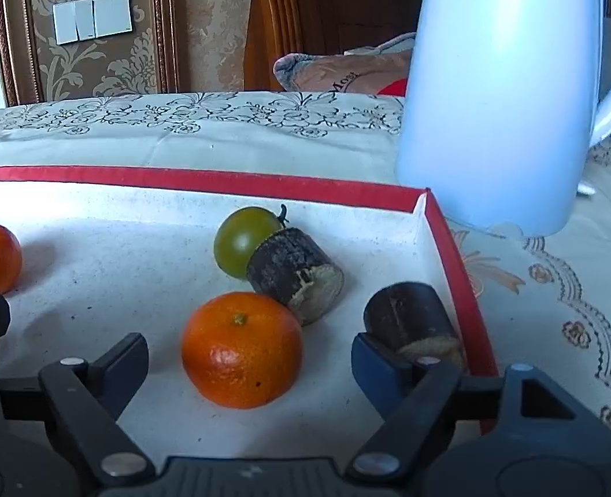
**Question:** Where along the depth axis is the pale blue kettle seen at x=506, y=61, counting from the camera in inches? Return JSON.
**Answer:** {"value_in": 8.8}

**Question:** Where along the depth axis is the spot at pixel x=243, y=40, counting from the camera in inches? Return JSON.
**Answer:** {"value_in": 42.7}

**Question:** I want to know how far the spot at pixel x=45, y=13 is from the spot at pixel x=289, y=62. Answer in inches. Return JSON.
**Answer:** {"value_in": 23.2}

